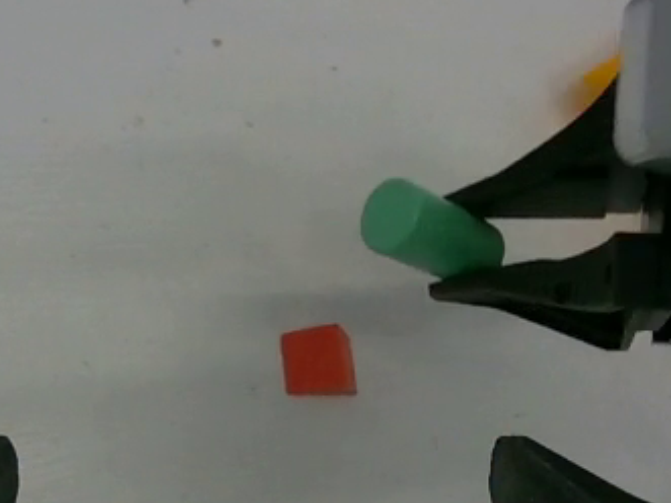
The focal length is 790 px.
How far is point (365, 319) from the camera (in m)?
0.411
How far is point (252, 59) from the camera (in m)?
0.412
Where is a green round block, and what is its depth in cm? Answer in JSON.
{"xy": [412, 224], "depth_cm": 28.1}
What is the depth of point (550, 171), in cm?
26.7
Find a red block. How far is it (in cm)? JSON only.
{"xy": [313, 353], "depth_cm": 36.7}
